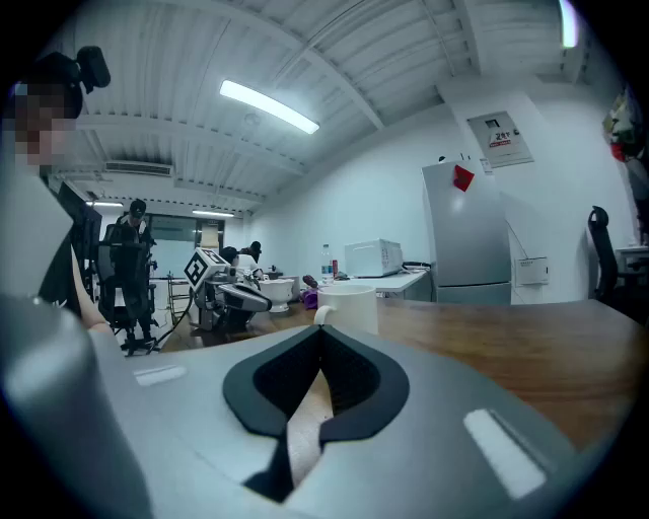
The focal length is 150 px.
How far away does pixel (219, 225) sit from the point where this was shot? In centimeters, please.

About 407.6 centimeters.

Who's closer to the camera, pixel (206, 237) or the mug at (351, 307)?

I'd say the mug at (351, 307).

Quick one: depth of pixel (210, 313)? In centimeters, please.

Looks like 24.6 centimeters.

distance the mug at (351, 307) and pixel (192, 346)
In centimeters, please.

Around 26.2 centimeters, point to point.

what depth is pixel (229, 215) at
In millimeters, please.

I'd estimate 4179 millimeters.

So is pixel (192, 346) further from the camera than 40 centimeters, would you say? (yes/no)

no

